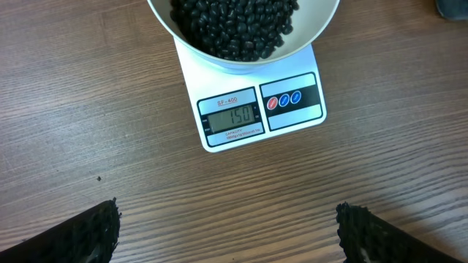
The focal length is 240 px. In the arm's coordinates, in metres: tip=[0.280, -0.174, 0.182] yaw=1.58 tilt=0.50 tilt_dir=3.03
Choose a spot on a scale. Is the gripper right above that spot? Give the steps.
Scale: pixel (252, 106)
Where the gripper would land: (223, 166)
Gap right in the image ≈ 0.032 m
Gap up in the image ≈ 0.071 m
Image right, in the arm's axes = (cos(yaw), sin(yaw)) = (cos(1.58), sin(1.58)) = (-0.009, 1.000)
Image up, in the arm's axes = (-sin(yaw), cos(yaw)) = (-1.000, -0.009)
Move = gap right × image right + gap up × image up = 0.032 × (-0.009, 1.000) + 0.071 × (-1.000, -0.009) = (-0.071, 0.031) m
Target = tip + move = (0.280, -0.174) + (-0.071, 0.031) = (0.209, -0.143) m
Length of the move = √((-0.071)² + 0.031²) = 0.077 m
Lined up (within 0.02 m)? 0.077 ≥ 0.02, so no
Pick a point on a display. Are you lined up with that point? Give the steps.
Display: pixel (227, 120)
Where the gripper would land: (223, 166)
Gap right in the image ≈ 0.002 m
Gap up in the image ≈ 0.054 m
Image right, in the arm's axes = (cos(yaw), sin(yaw)) = (cos(1.58), sin(1.58)) = (-0.009, 1.000)
Image up, in the arm's axes = (-sin(yaw), cos(yaw)) = (-1.000, -0.009)
Move = gap right × image right + gap up × image up = 0.002 × (-0.009, 1.000) + 0.054 × (-1.000, -0.009) = (-0.054, 0.002) m
Target = tip + move = (0.280, -0.174) + (-0.054, 0.002) = (0.226, -0.172) m
Length of the move = √((-0.054)² + 0.002²) = 0.054 m
Lined up (within 0.02 m)? 0.054 ≥ 0.02, so no
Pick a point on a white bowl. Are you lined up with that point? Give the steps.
White bowl: pixel (311, 17)
Where the gripper would land: (223, 166)
Gap right in the image ≈ 0.078 m
Gap up in the image ≈ 0.146 m
Image right, in the arm's axes = (cos(yaw), sin(yaw)) = (cos(1.58), sin(1.58)) = (-0.009, 1.000)
Image up, in the arm's axes = (-sin(yaw), cos(yaw)) = (-1.000, -0.009)
Move = gap right × image right + gap up × image up = 0.078 × (-0.009, 1.000) + 0.146 × (-1.000, -0.009) = (-0.147, 0.077) m
Target = tip + move = (0.280, -0.174) + (-0.147, 0.077) = (0.133, -0.097) m
Length of the move = √((-0.147)² + 0.077²) = 0.166 m
Lined up (within 0.02 m)? 0.166 ≥ 0.02, so no
